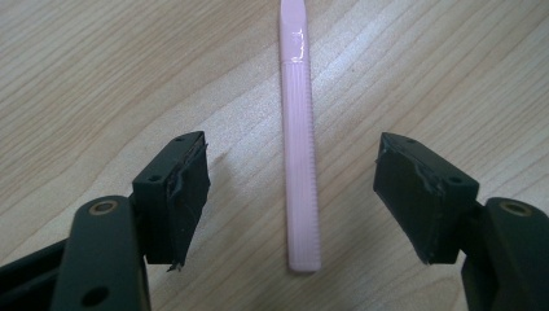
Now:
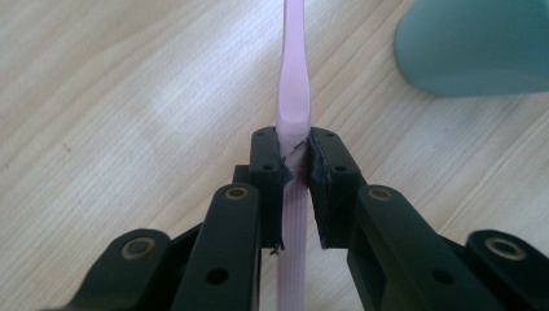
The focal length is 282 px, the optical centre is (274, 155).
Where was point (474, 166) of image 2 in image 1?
out of view
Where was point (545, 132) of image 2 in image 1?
out of view
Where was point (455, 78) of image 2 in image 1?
out of view
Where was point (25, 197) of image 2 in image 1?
[18, 24]
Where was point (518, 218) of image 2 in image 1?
out of view
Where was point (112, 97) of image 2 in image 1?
out of view
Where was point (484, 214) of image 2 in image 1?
out of view
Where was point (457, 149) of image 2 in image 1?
out of view
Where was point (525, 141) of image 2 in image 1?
out of view
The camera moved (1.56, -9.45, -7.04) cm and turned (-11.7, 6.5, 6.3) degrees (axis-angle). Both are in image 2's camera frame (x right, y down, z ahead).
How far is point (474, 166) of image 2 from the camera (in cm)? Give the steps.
In image 1: out of view, so can't triangulate
Depth by eye ≈ 20.3 cm
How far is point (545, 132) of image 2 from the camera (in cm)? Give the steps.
In image 1: out of view, so can't triangulate
Depth by eye ≈ 20.8 cm
